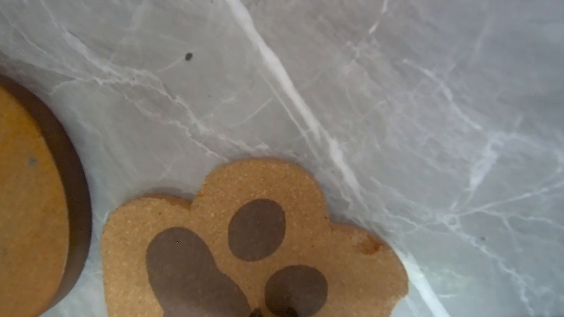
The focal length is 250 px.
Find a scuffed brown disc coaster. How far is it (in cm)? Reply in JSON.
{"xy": [4, 194], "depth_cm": 10.2}
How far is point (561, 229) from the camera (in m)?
0.085
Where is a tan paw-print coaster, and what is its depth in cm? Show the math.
Pixel: (233, 252)
Opposite edges: (104, 284), (406, 284)
Size in pixels = 406 - 104 = 302 px
Physical size ≈ 11.8 cm
Distance from the camera = focal length * physical size / size in pixels = 250 * 11.8 / 302 = 9.8 cm
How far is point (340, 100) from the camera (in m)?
0.090
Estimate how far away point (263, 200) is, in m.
0.092
